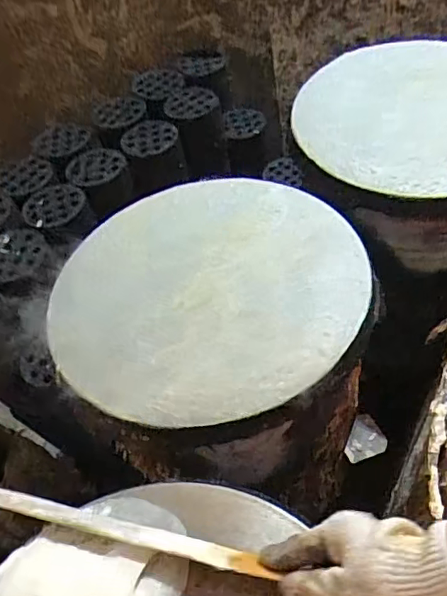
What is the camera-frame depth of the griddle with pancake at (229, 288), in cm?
65.2
